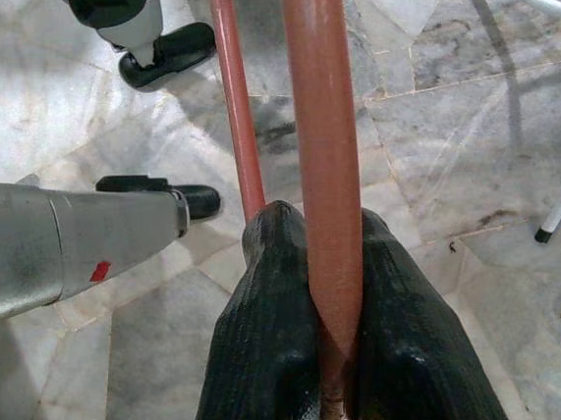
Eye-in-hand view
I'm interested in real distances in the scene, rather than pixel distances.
How far apart, point to point, are the spot at column 410, row 5 and the spot at column 198, row 278? Answer in a sentence.
Answer: Taking depth into account, the spot at column 410, row 5 and the spot at column 198, row 278 are 68.0 cm apart.
I need the actual distance from the spot at column 432, row 156 to the spot at column 341, row 30, not the on-screen one. Answer in a sentence.
Answer: From the spot at column 432, row 156 to the spot at column 341, row 30 it is 80.0 cm.
Find the distance between the spot at column 302, row 41 and the camera. Answer in a sentence.
Answer: Measured from the camera, the spot at column 302, row 41 is 6.0 cm away.
does the spot at column 341, row 30 exceed 2.7 cm in distance from the camera
Return a boolean.
Answer: true
